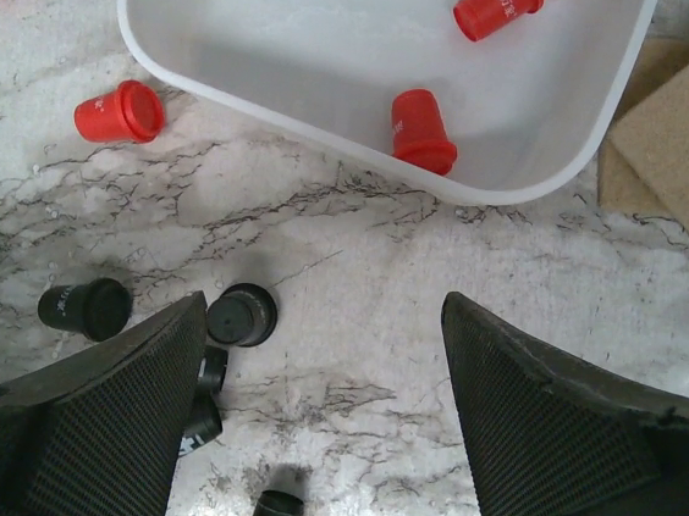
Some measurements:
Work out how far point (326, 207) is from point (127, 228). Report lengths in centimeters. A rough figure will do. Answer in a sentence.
As the crow flies, point (326, 207) to point (127, 228) is 12 centimeters.
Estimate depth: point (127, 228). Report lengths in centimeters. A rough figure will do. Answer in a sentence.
The camera sees point (127, 228) at a depth of 29 centimeters.
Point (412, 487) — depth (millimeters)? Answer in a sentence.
Measured from the camera, point (412, 487) is 266 millimeters away.
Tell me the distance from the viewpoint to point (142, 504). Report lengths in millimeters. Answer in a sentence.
The camera sees point (142, 504) at a depth of 97 millimeters.
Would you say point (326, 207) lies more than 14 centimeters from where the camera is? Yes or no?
yes
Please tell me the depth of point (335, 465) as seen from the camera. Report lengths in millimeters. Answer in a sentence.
Measured from the camera, point (335, 465) is 270 millimeters away.
